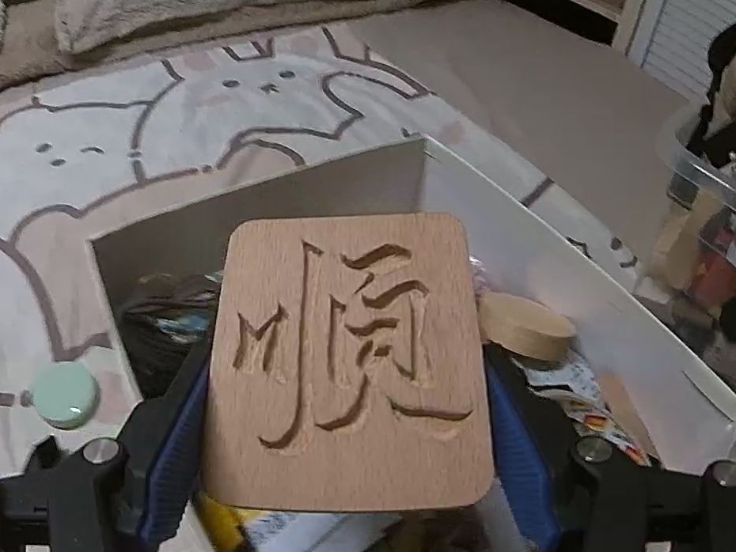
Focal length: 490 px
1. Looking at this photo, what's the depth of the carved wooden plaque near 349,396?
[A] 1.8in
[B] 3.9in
[B]
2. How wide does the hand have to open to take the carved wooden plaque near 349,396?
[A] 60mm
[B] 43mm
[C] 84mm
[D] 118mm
[A]
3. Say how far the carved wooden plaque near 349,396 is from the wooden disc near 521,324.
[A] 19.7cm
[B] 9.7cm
[A]
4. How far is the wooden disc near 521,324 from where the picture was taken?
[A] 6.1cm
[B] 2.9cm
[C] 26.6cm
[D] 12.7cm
[C]
